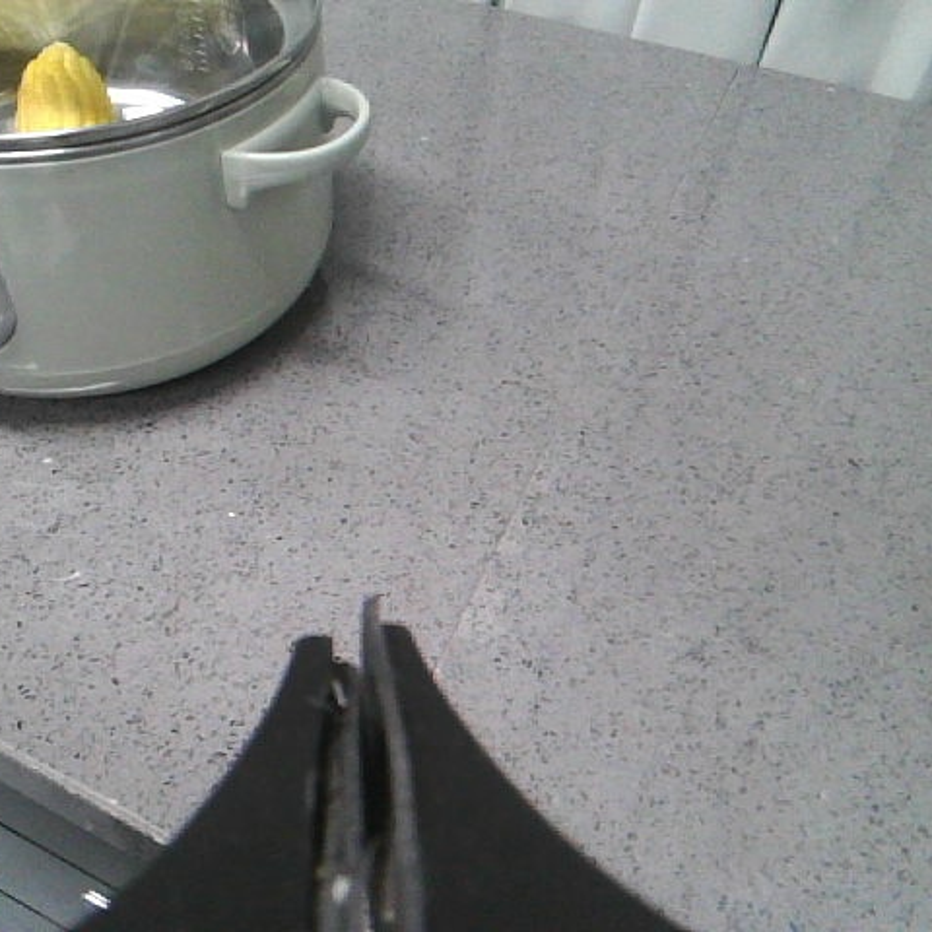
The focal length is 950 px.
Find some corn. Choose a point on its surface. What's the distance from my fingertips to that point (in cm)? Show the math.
Where the fingertips would meet: pixel (362, 705), depth ≈ 11.7 cm
Corn: pixel (61, 96), depth ≈ 45.4 cm
Ahead = object depth - fingertip depth = 45.4 - 11.7 = 33.7 cm
Right of the fingertips ≈ -13.3 cm
Down from the fingertips ≈ -19.6 cm
Total distance = √(ahead² + right² + down²) = √(33.7² + (-13.3)² + (-19.6)²) = 41.2 cm
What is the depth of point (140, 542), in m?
0.389
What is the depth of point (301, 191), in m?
0.405
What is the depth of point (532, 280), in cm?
50.8
